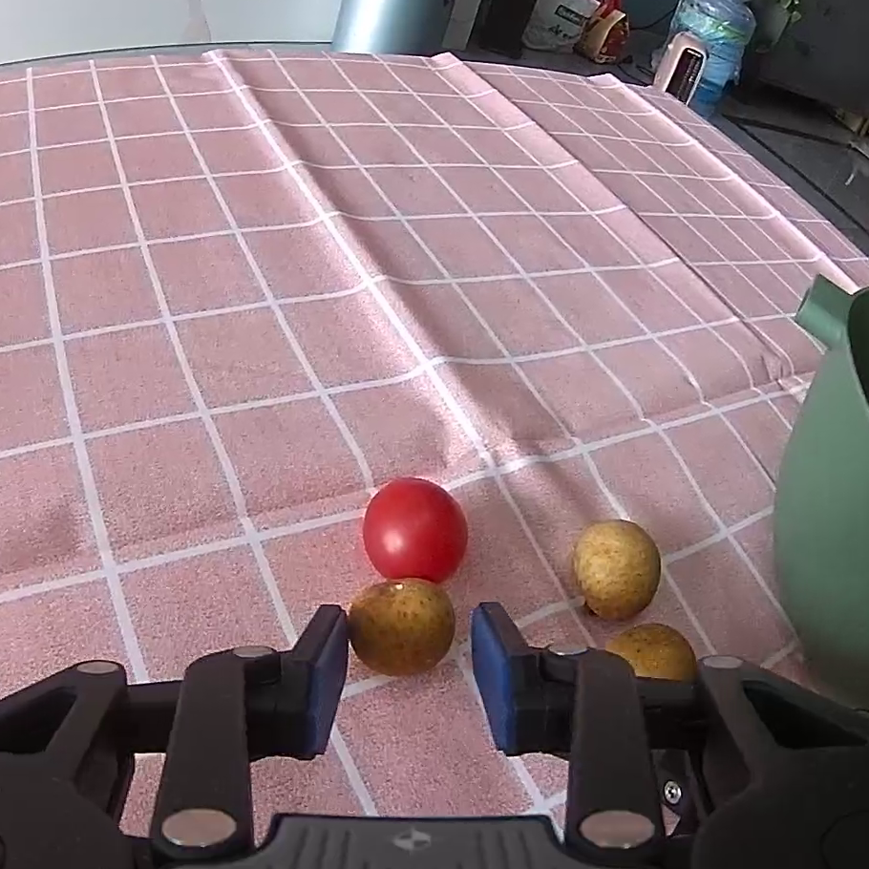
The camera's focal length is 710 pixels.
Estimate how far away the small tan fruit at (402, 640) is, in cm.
15.7
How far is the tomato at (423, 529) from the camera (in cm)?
18.4
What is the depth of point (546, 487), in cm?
22.0
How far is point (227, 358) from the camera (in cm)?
22.7
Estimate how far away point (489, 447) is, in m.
0.224
